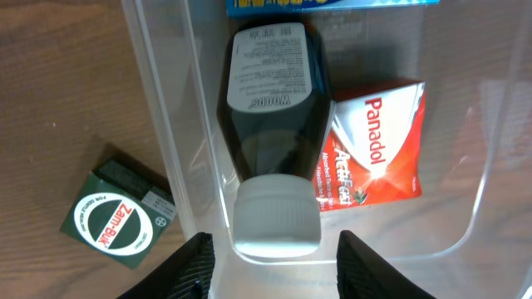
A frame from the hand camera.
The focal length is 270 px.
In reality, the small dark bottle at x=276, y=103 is 4.0 centimeters wide.
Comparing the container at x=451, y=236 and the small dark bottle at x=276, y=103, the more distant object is the container.
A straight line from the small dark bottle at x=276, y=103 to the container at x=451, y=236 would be 20.1 centimeters long.
